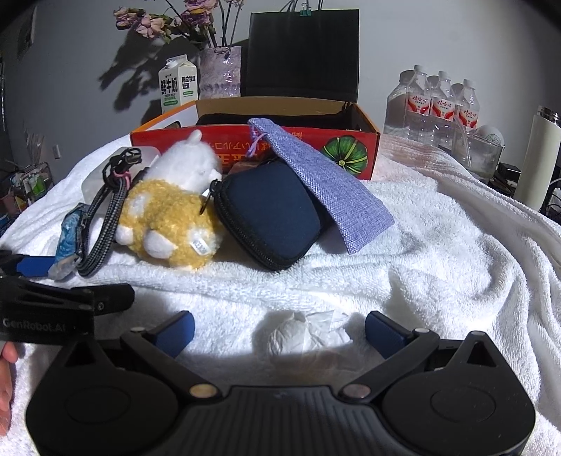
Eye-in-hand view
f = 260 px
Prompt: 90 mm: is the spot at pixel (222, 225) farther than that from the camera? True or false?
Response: True.

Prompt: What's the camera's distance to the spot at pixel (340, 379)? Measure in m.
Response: The depth is 0.107 m.

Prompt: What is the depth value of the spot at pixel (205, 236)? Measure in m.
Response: Maybe 0.153 m.

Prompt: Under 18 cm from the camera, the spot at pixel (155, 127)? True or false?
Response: False.

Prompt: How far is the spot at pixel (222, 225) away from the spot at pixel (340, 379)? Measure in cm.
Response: 11.1 cm

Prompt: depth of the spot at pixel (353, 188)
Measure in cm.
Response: Looks like 20.3 cm.

